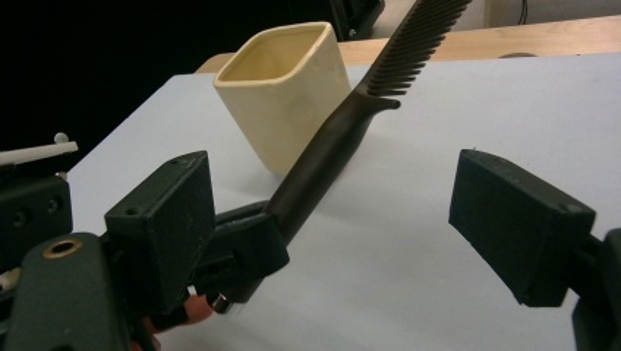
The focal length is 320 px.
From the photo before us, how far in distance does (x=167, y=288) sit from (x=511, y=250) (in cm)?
8.0

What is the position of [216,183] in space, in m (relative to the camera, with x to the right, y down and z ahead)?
(-0.102, 0.009, 0.346)

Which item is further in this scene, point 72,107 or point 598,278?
point 72,107

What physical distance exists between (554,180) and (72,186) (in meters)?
0.564

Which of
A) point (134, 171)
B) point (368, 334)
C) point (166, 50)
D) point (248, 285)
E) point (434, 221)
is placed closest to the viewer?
point (248, 285)

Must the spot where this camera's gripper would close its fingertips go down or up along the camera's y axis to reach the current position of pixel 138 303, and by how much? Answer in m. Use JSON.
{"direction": "down", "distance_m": 0.022}

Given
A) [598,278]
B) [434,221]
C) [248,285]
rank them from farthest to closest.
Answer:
1. [434,221]
2. [248,285]
3. [598,278]

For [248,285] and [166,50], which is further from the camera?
[166,50]

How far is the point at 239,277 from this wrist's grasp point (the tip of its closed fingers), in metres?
0.055

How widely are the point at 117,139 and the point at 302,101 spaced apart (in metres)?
0.416

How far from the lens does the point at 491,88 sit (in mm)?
301

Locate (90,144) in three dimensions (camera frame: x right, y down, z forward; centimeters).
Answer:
(-70.7, -10.0, 101.7)

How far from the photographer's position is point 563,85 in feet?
0.895

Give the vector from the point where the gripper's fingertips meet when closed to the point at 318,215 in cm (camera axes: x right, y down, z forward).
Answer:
(-0.2, 2.8, 15.6)

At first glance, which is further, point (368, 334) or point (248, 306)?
point (248, 306)

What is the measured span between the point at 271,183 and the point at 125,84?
1.042 m

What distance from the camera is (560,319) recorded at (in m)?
0.166

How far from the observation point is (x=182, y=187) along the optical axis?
0.078 m

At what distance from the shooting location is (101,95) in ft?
3.385

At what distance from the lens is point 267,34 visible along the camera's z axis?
277mm

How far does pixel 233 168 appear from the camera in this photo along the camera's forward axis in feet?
1.152

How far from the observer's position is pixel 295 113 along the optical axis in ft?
0.747

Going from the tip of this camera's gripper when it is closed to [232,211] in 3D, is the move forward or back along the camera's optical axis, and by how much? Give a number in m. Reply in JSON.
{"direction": "forward", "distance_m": 0.040}

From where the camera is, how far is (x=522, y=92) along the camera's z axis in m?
0.284

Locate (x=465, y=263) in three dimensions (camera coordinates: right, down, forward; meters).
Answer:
(0.099, 0.057, 0.202)

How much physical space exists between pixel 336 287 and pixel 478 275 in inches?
3.57
